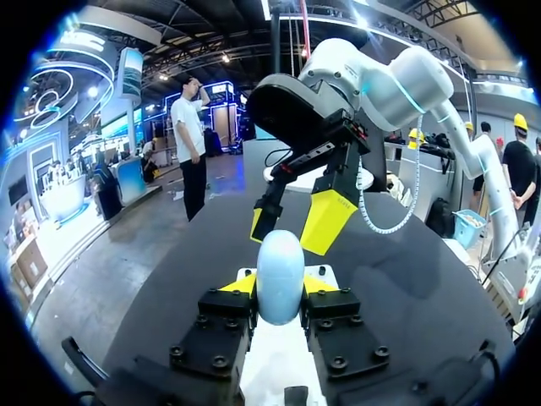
**Question:** What is the distance between the camera and the surface at column 215, row 122, in cm? Tell me briefly.
**Answer:** Its depth is about 476.8 cm.

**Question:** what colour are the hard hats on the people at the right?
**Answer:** yellow

**Question:** Is it more than 20 cm from the camera to the pale-blue earbud case seen at column 279, row 258? True or false?
**Answer:** false

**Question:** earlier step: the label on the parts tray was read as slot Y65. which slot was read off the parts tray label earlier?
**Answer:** slot Y65

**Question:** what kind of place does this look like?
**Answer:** an indoor exhibition hall

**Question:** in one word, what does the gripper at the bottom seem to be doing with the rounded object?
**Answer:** holding

**Question:** Along the viewing direction, how far away is the surface at column 248, row 198, in cm? Tell me briefly.
**Answer:** Depth: 59.5 cm.

**Question:** camera distance: the surface at column 396, row 200 less than the surface at column 344, row 128? True or false?
**Answer:** false

